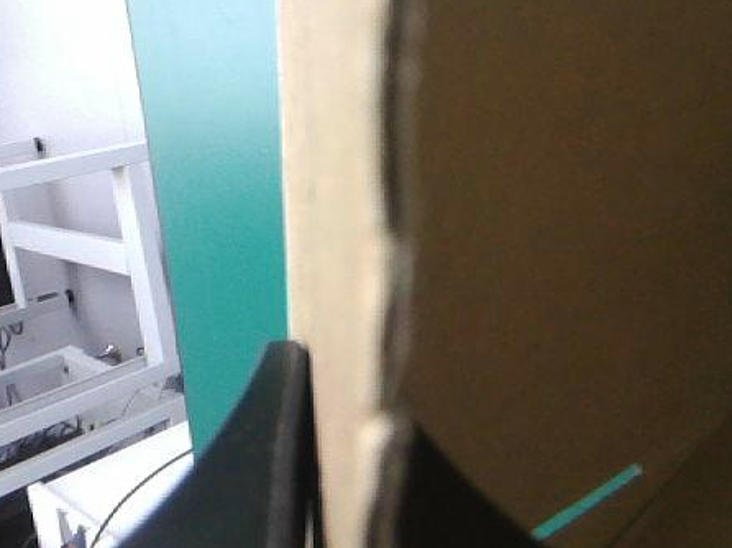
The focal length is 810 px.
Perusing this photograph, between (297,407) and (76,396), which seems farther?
(76,396)

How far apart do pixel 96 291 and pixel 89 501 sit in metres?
1.278

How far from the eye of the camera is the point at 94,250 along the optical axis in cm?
233.9

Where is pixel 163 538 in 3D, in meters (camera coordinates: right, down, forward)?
(-0.017, 0.022, 0.071)

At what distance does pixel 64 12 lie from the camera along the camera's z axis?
2553 millimetres

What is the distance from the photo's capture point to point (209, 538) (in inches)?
2.81

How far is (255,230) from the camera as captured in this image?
1.418 feet

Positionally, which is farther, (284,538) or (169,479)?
(169,479)

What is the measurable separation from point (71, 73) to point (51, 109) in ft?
0.823

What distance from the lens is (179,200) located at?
479mm

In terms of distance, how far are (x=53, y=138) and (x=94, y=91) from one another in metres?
0.427

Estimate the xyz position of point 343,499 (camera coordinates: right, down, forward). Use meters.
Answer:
(-0.002, 0.024, 0.090)

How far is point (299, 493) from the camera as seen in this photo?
0.085 meters

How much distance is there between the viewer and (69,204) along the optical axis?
2754 mm

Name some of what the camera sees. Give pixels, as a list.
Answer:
- box (581, 159)

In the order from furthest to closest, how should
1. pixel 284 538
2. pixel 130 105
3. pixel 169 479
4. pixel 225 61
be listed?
1. pixel 130 105
2. pixel 169 479
3. pixel 225 61
4. pixel 284 538

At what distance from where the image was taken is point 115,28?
2.346m

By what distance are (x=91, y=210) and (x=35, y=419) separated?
2.719 ft
